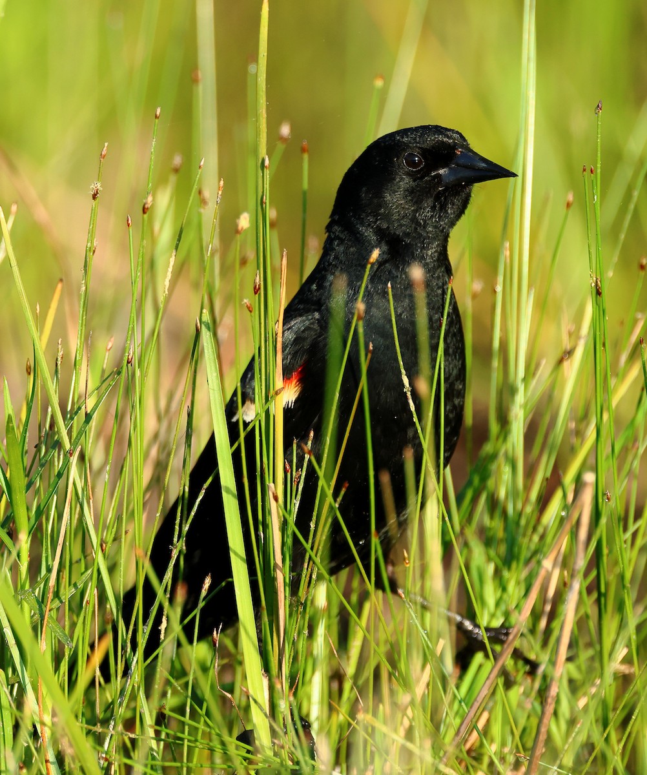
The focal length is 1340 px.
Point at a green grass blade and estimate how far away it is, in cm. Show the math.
Position in the image: (235, 539)
Edges: (204, 310), (266, 747)
Span in the image = sqrt((266 - 204)^2 + (747 - 310)^2) = 441 px
Actual span ≈ 13.3 cm
Depth = focal length * actual span / span in the image = 1340 * 13.3 / 441 = 40.4 cm
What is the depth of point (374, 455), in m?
0.480
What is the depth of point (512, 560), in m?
0.506
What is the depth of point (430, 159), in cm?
51.9
